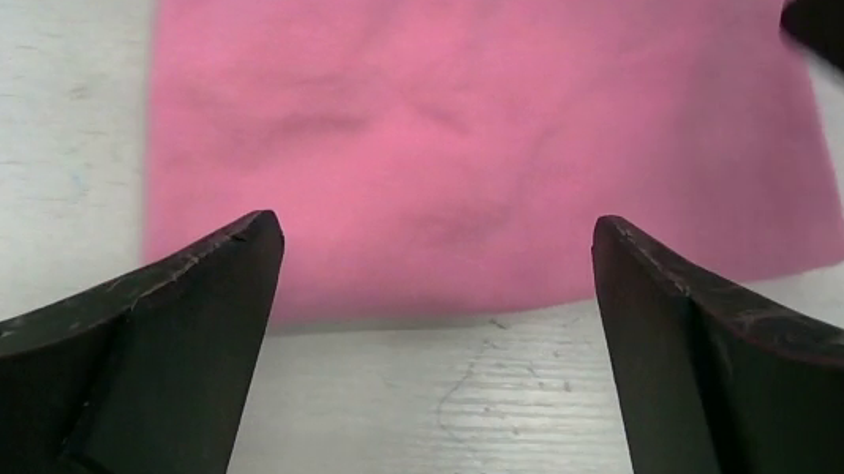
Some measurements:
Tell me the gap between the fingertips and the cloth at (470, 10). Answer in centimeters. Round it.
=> 11
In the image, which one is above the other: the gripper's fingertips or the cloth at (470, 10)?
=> the cloth at (470, 10)
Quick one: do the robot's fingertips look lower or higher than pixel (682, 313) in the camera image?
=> higher
